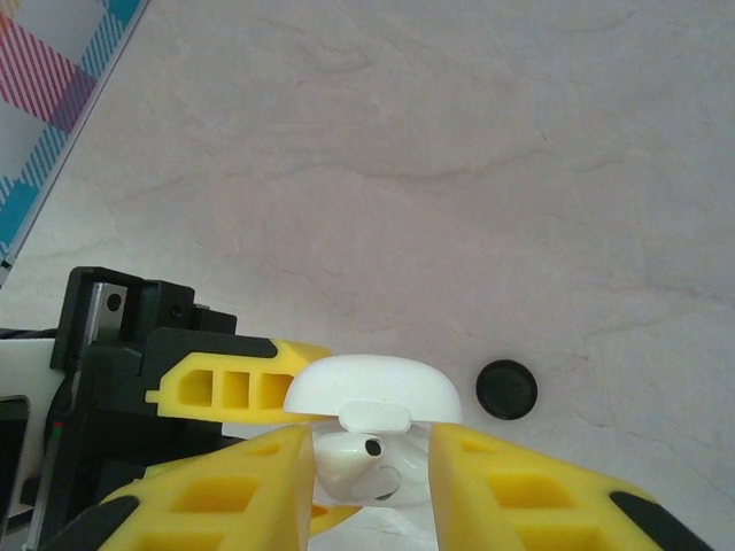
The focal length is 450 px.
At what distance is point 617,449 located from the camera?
0.357 metres

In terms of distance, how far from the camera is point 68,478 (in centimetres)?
12.8

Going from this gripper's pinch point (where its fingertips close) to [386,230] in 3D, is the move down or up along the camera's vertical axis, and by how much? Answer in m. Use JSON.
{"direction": "up", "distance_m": 0.080}

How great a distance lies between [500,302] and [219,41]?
1.437ft

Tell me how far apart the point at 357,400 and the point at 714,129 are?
430 mm

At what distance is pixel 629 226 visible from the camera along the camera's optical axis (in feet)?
1.249

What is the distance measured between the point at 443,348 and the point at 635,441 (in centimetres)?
16.6

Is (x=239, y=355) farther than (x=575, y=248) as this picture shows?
No

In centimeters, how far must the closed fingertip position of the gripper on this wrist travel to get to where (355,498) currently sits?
2.2

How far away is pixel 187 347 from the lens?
0.131m

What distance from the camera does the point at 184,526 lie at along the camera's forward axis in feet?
0.187

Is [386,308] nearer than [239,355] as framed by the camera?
No

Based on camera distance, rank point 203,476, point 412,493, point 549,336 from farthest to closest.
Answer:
point 549,336, point 412,493, point 203,476

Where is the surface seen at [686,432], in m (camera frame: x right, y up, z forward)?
(0.251, -0.120, 0.346)

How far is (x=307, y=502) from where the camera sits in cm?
8.6

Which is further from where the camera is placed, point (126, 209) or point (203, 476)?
point (126, 209)

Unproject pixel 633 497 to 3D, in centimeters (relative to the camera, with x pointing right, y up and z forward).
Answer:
(3.7, -3.0, 6.1)

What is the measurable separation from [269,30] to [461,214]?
314mm

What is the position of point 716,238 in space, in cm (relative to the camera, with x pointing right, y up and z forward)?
(28.7, 3.2, 36.2)

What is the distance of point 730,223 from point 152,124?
59.3cm

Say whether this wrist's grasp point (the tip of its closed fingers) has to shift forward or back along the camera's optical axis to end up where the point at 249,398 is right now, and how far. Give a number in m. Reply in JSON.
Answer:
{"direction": "forward", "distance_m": 0.036}

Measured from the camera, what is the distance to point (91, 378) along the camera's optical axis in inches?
5.26

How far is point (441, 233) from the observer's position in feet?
1.386

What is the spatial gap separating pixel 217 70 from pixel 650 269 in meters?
0.495

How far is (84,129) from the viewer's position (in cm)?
56.3

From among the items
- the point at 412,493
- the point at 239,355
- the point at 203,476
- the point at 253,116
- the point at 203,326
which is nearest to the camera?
the point at 203,476

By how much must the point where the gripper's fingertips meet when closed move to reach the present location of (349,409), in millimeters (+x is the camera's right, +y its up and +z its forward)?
(-4, 5, 11)
